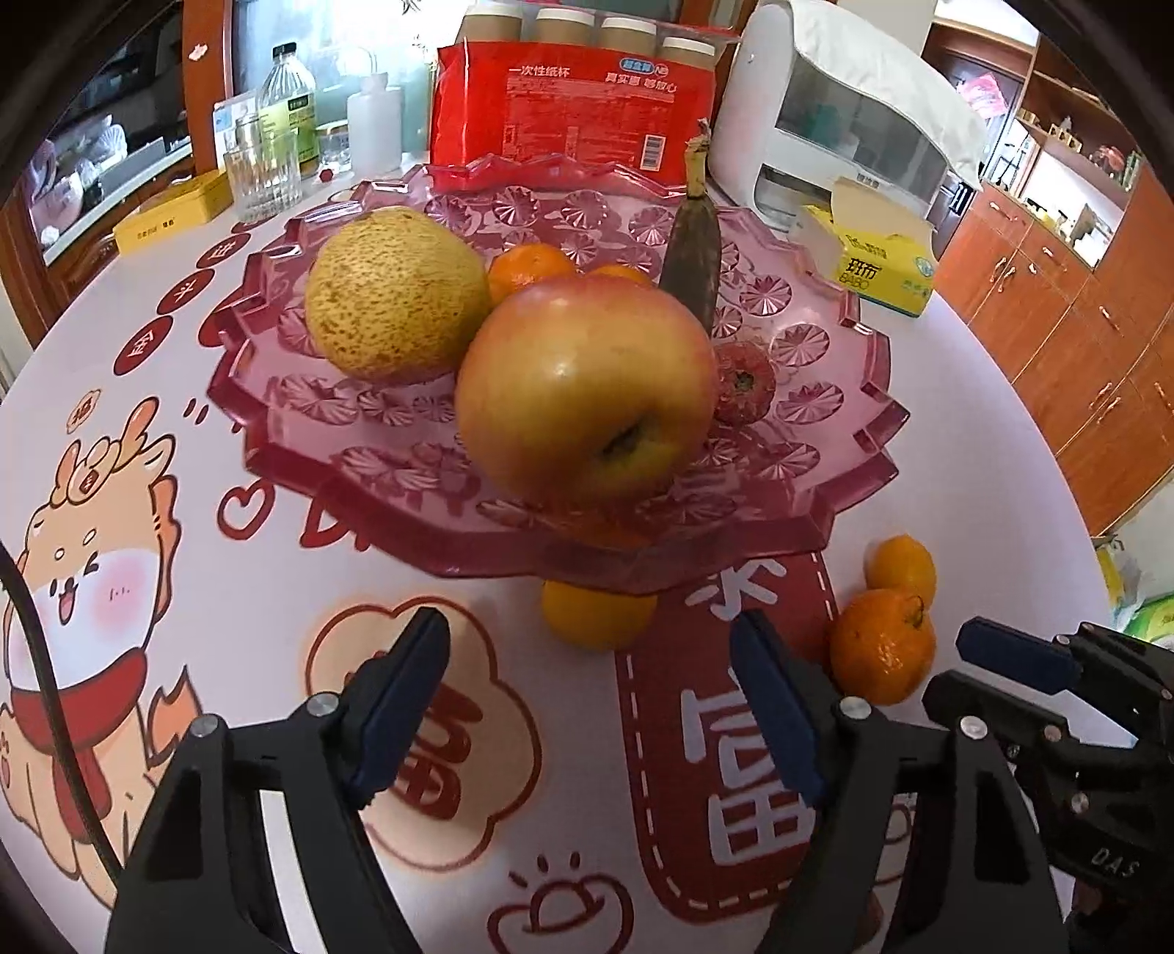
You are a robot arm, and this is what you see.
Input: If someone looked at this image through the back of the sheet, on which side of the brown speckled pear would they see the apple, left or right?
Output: Left.
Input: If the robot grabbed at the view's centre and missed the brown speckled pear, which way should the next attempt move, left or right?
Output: Left.
